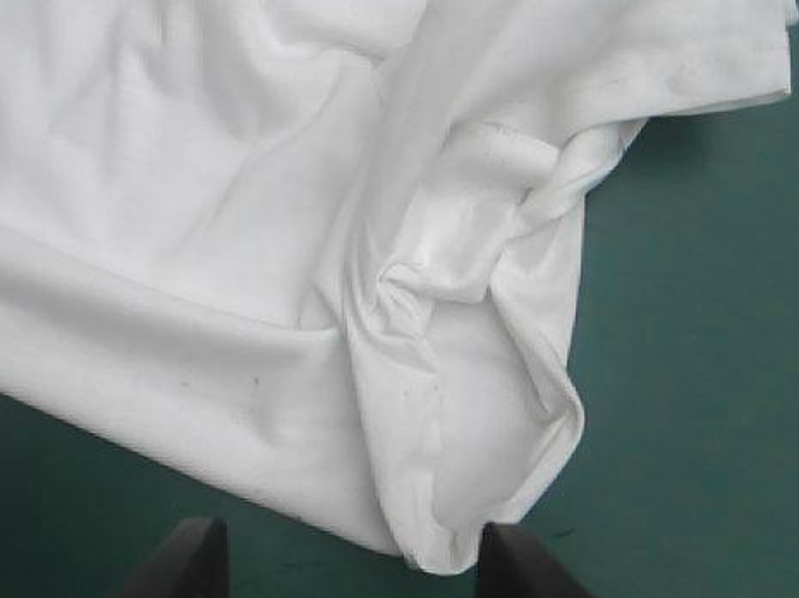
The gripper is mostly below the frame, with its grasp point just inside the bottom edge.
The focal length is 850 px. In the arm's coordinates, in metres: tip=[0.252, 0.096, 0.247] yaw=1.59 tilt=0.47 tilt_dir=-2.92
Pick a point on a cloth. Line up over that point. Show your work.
Cloth: at (253, 231)
Going straight down, the gripper lands at: (391, 501)
Offset right in the image ≈ -0.050 m
Offset up in the image ≈ 0.092 m
Image right, in the arm's axes = (cos(yaw), sin(yaw)) = (cos(1.59), sin(1.59)) = (-0.019, 1.000)
Image up, in the arm's axes = (-sin(yaw), cos(yaw)) = (-1.000, -0.019)
Move = offset right × image right + offset up × image up = -0.050 × (-0.019, 1.000) + 0.092 × (-1.000, -0.019) = (-0.091, -0.052) m
New position = tip + move = (0.252, 0.096) + (-0.091, -0.052) = (0.161, 0.044) m
Length of the move = √((-0.091)² + (-0.052)²) = 0.105 m
Lined up before the move (within 0.02 m)? 0.105 ≥ 0.02, so no
